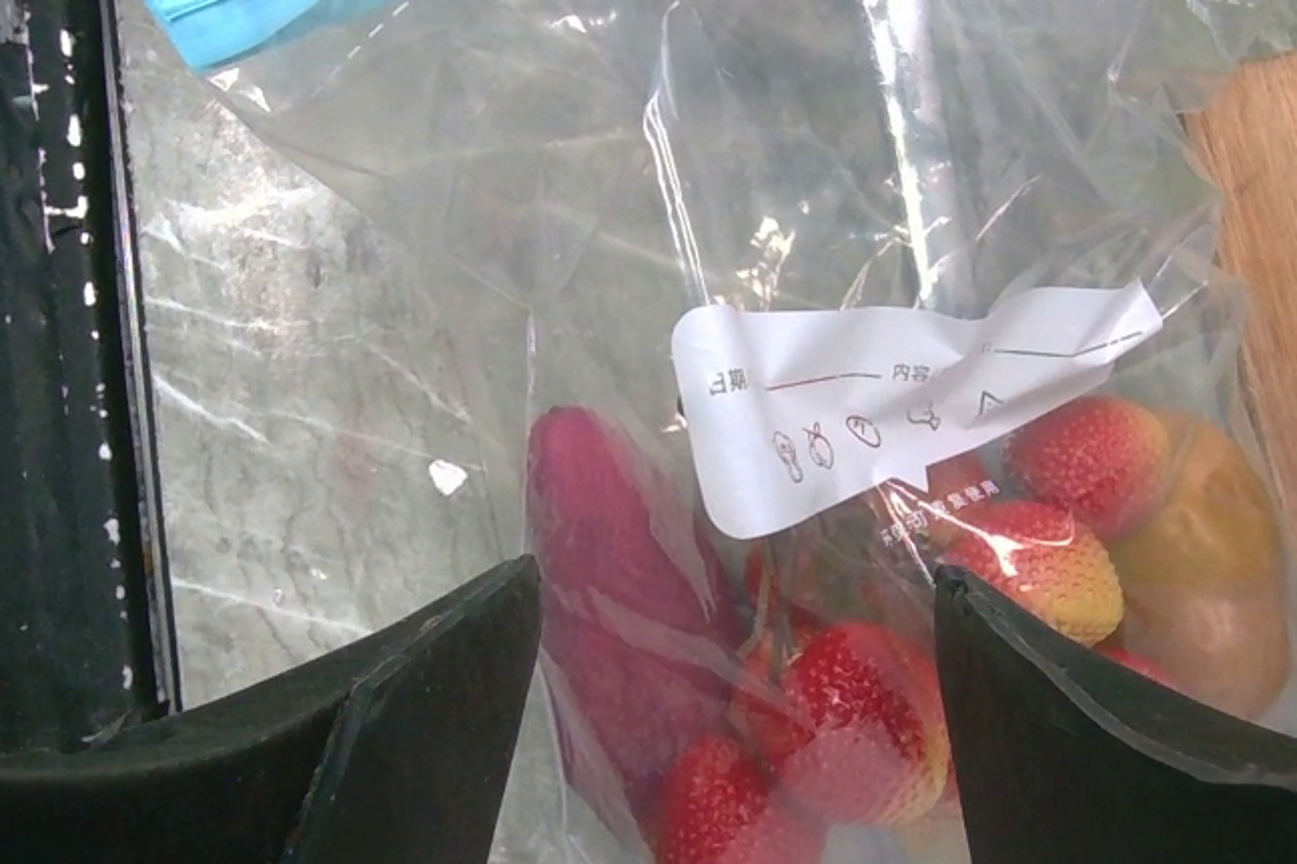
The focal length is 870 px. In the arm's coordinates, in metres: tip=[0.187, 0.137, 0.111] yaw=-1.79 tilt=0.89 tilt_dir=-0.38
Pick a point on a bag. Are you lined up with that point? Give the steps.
Bag: pixel (802, 231)
Spot straight below the gripper: (709, 570)
Error right in the image ≈ 0.039 m
Error up in the image ≈ 0.094 m
Image right, in the arm's axes = (cos(yaw), sin(yaw)) = (cos(-1.79), sin(-1.79)) = (-0.217, -0.976)
Image up, in the arm's axes = (-sin(yaw), cos(yaw)) = (0.976, -0.217)
Move = error right · image right + error up · image up = 0.039 · (-0.217, -0.976) + 0.094 · (0.976, -0.217) = (0.083, -0.058) m
Goal = tip + move = (0.187, 0.137) + (0.083, -0.058) = (0.270, 0.079) m
Distance to move = √(0.083² + (-0.058)²) = 0.101 m
Lined up (within 0.02 m)? 0.101 ≥ 0.02, so no
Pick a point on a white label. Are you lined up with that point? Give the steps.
White label: pixel (832, 395)
Spot straight below the gripper: (709, 570)
Error right in the image ≈ 0.024 m
Error up in the image ≈ 0.035 m
Image right, in the arm's axes = (cos(yaw), sin(yaw)) = (cos(-1.79), sin(-1.79)) = (-0.217, -0.976)
Image up, in the arm's axes = (-sin(yaw), cos(yaw)) = (0.976, -0.217)
Move = error right · image right + error up · image up = 0.024 · (-0.217, -0.976) + 0.035 · (0.976, -0.217) = (0.029, -0.031) m
Goal = tip + move = (0.187, 0.137) + (0.029, -0.031) = (0.216, 0.106) m
Distance to move = √(0.029² + (-0.031)²) = 0.042 m
Lined up (within 0.02 m)? 0.042 ≥ 0.02, so no
